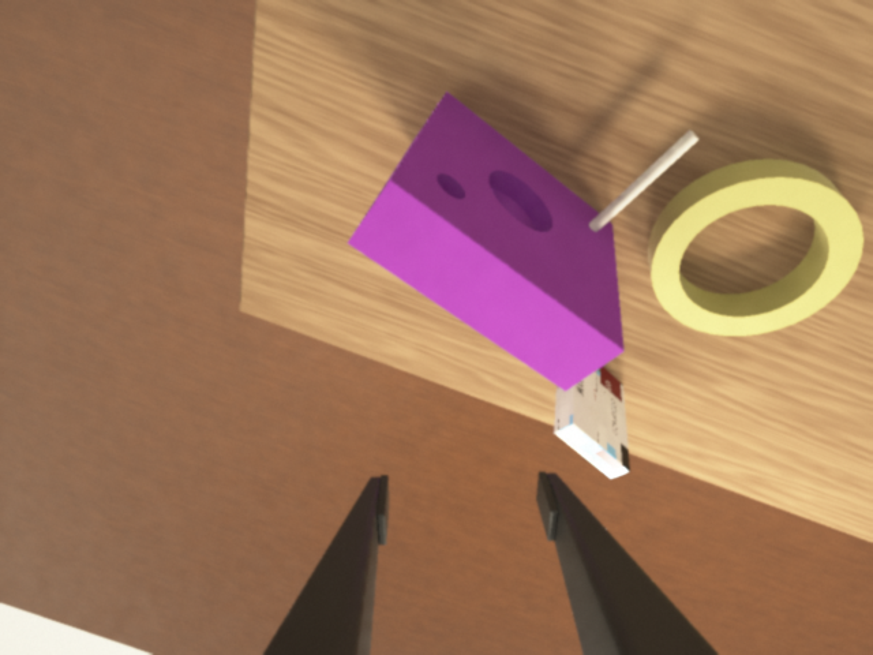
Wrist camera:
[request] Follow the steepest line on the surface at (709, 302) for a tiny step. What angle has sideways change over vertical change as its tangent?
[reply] roughly 0 deg
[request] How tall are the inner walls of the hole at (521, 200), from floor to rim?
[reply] roughly 1.2 centimeters
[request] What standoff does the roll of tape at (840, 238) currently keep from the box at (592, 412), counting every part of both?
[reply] roughly 7.3 centimeters
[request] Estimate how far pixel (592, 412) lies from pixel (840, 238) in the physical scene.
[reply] roughly 17.1 centimeters
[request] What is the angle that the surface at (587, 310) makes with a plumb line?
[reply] roughly 0 deg
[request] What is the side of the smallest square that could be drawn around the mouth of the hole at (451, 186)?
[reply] roughly 1.6 centimeters
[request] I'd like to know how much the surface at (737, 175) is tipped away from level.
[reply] roughly 90 deg
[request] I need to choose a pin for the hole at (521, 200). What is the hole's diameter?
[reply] roughly 4.3 centimeters
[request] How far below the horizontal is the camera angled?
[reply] roughly 48 deg
